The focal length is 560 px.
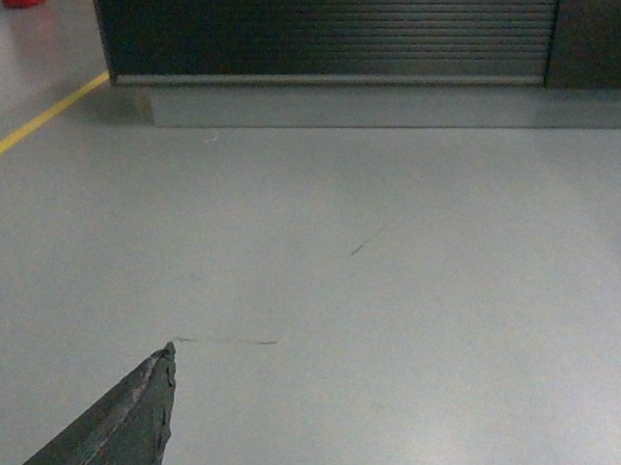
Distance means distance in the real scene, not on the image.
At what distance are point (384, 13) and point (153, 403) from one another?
5.450 ft

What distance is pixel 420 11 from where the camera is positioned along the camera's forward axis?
5.209 ft

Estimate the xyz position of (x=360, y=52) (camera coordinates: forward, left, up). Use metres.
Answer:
(1.659, -0.150, 0.532)

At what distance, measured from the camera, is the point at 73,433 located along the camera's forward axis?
8.2 cm

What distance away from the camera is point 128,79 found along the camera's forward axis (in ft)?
5.813

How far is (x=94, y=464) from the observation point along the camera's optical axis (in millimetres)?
77

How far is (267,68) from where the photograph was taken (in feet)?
5.600

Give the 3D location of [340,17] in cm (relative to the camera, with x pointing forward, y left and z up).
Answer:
(161.9, -8.9, 62.0)

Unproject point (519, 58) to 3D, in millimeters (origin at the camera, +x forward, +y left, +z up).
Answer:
(1619, -616, 514)

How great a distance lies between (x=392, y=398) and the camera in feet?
2.822

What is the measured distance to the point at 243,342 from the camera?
0.985 m

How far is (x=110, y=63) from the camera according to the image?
174.8 cm

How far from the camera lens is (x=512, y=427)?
79.9 centimetres
